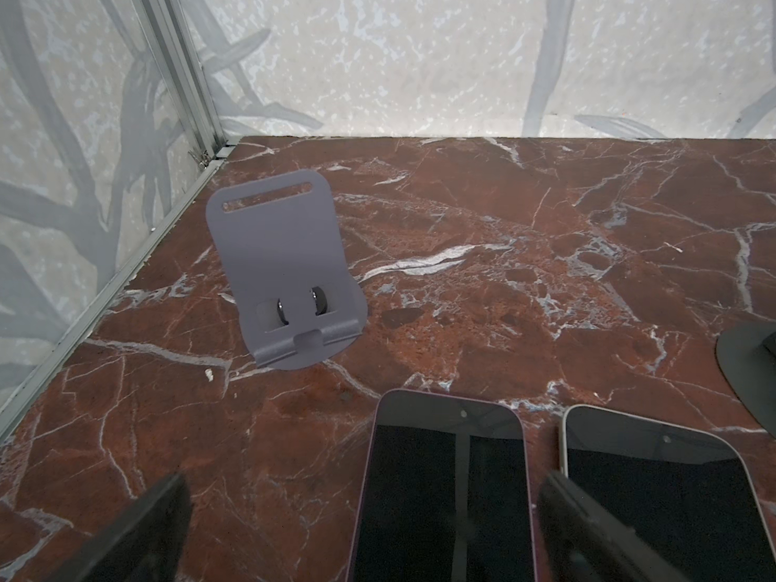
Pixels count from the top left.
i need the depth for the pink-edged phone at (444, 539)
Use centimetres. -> 14.5 centimetres
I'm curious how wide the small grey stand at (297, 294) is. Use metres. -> 0.058 metres
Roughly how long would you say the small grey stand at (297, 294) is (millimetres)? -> 104 millimetres
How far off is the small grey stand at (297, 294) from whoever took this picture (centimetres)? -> 18.4 centimetres
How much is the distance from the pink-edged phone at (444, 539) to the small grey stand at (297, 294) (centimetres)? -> 12.2 centimetres
